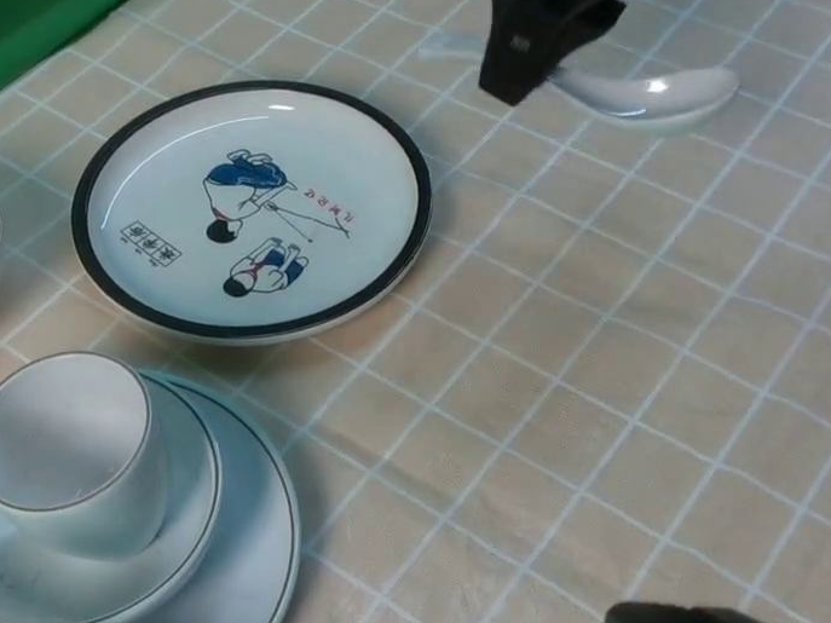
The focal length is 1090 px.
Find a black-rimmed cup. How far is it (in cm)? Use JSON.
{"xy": [67, 446], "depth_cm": 42.2}
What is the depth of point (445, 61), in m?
0.668
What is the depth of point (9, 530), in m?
0.473
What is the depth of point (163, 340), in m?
0.553
